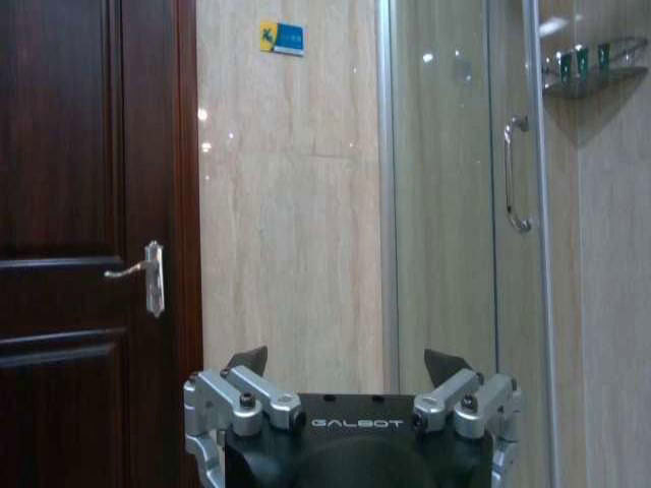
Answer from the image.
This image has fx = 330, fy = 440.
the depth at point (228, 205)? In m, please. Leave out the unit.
0.824

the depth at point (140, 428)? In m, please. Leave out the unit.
0.857

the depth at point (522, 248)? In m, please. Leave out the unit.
0.600

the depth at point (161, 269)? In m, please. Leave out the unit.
0.856

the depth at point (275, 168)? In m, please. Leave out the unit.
0.857

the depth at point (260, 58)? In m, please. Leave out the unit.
0.847

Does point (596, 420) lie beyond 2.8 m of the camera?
nope

